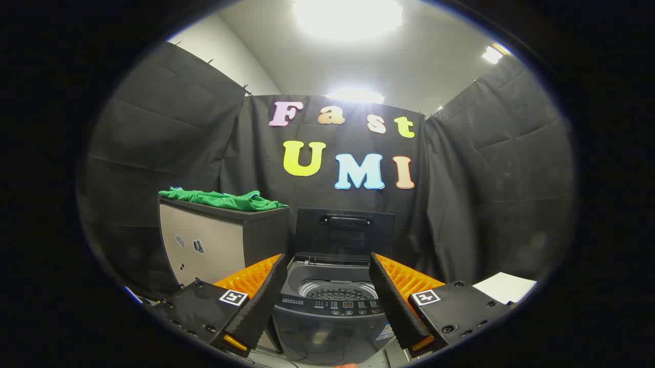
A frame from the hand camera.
Can you tell if the cabinet located at 215,240 is more than 5 inches away from the camera? True or false? -> true
Using depth, how far is the green clothes located at 224,199 from the washer located at 333,306? -> 16.9 inches
The spot at 422,96: how much farther than the spot at 367,302? -> 67.4 inches
